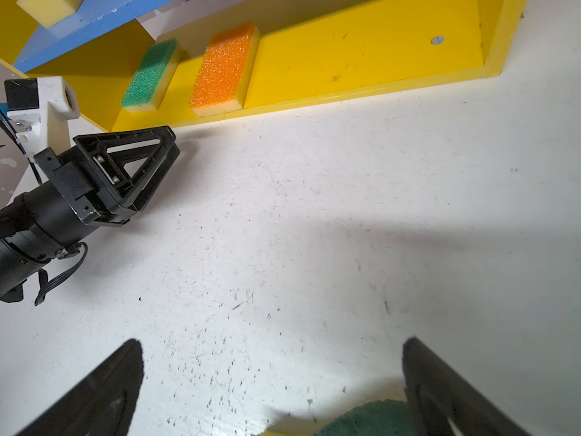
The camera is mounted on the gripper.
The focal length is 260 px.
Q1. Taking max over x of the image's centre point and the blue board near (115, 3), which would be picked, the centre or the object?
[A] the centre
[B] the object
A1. [A] the centre

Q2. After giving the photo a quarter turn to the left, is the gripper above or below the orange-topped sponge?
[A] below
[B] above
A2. [B] above

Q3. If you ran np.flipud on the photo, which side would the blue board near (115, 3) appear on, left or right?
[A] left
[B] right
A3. [A] left

